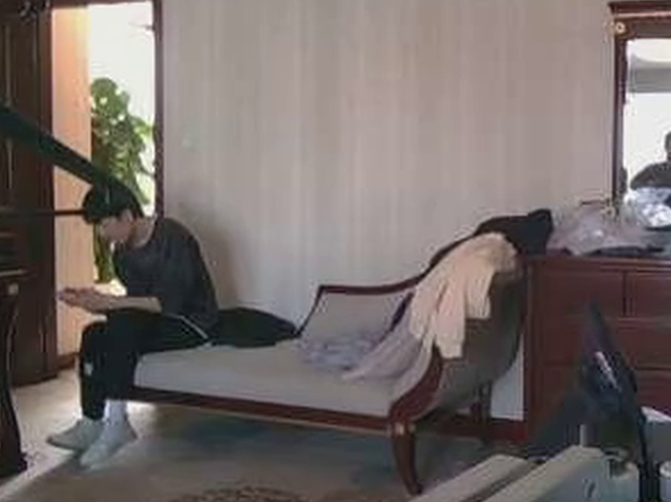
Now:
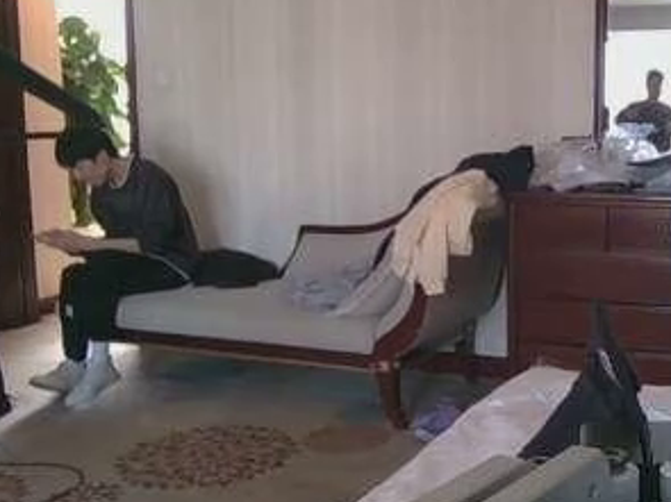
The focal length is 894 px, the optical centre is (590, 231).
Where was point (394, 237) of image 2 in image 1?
[412, 299]
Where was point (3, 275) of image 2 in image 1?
[24, 332]
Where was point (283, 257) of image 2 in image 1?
[301, 317]
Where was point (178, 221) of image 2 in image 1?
[198, 279]
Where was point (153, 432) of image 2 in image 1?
[167, 493]
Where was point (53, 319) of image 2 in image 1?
[72, 375]
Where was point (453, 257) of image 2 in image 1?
[471, 320]
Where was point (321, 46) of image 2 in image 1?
[344, 109]
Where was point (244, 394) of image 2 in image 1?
[259, 455]
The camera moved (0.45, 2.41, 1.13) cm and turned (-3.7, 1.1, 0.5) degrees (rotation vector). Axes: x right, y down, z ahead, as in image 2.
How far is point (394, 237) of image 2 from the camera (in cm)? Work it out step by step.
Same point in image 1: (412, 299)
Lens distortion: small
Corrected for the turn = (412, 299) rotated by (3.7, -1.1, -0.5) degrees = (395, 243)
Disparity in y = 243 - 237 = 6 px, too small to triangulate
Estimated depth ≈ 335.5 cm
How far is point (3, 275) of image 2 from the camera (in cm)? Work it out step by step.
Same point in image 1: (24, 332)
Lens distortion: too large to triangulate
Estimated depth ≈ 471.4 cm
